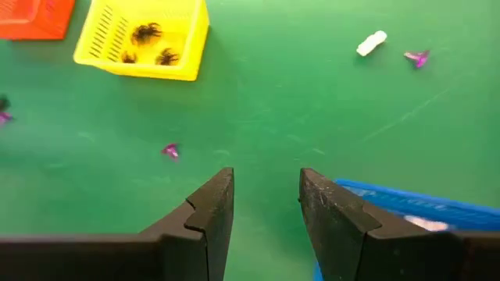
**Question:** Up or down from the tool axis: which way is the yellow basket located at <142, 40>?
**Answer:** It's up.

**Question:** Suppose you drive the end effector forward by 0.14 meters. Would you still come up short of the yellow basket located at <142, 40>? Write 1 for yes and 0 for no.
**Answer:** 1

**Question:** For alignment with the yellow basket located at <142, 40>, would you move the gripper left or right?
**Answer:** I'd say left.

